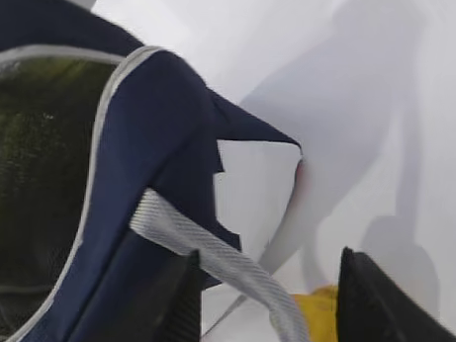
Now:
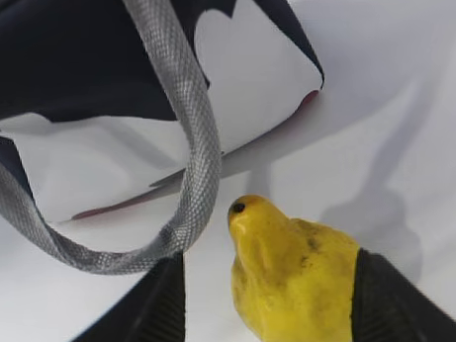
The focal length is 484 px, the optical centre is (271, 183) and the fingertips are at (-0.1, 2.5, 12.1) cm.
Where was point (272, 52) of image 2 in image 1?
[259, 163]
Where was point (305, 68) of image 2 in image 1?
[283, 151]
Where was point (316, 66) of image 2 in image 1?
[290, 143]
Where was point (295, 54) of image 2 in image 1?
[272, 148]
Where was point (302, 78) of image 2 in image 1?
[285, 160]
